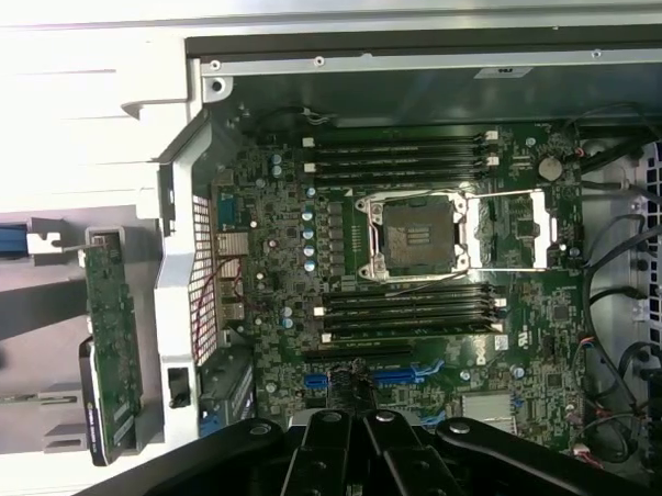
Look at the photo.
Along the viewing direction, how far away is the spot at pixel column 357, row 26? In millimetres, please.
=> 373 millimetres
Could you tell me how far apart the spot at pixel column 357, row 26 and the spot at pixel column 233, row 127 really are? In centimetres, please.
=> 17.2 centimetres
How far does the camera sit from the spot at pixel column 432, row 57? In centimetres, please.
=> 21.0 centimetres
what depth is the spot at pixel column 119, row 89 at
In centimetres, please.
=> 20.8 centimetres
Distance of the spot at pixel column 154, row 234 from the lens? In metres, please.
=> 0.372 metres
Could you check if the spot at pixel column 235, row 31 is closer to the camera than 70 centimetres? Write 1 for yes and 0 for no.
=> 1
